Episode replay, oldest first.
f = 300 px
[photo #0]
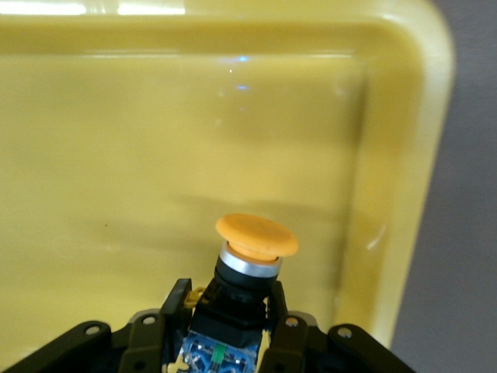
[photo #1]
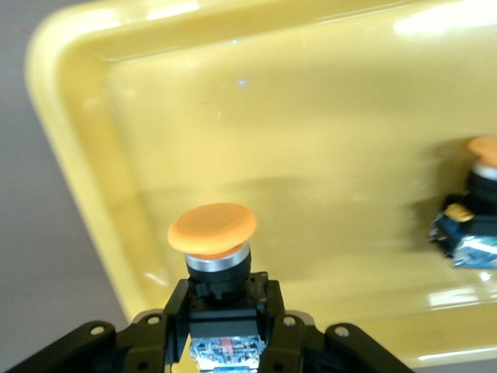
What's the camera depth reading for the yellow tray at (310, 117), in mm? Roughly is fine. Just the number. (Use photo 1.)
185

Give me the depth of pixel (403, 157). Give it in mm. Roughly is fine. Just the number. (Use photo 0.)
150

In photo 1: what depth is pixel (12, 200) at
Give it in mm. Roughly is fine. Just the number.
206

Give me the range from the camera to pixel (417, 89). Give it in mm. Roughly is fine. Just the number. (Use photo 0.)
136

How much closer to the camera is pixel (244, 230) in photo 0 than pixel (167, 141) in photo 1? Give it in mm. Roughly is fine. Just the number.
52

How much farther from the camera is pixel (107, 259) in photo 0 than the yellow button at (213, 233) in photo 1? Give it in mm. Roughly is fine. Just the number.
61

